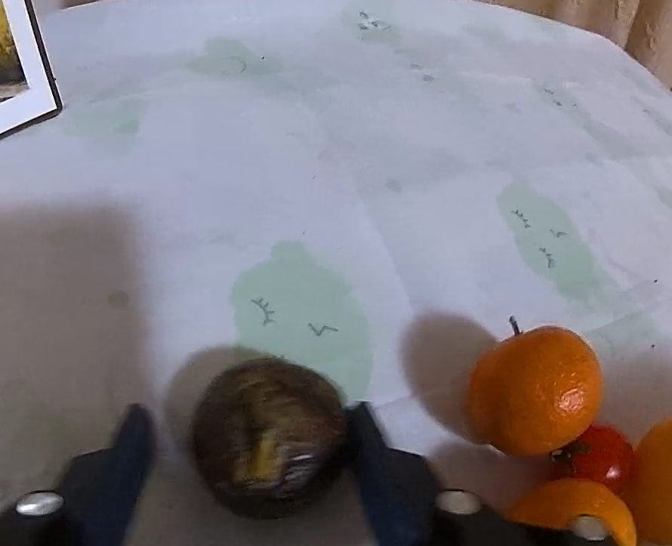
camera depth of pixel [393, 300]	0.159 metres.
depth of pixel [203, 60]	0.251 metres.
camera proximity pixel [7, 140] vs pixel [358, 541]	Pixel [358, 541].
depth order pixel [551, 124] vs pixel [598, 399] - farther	Pixel [551, 124].
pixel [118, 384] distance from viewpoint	0.124 metres.
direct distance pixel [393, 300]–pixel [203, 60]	0.191 metres.
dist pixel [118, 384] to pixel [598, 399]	0.140 metres.
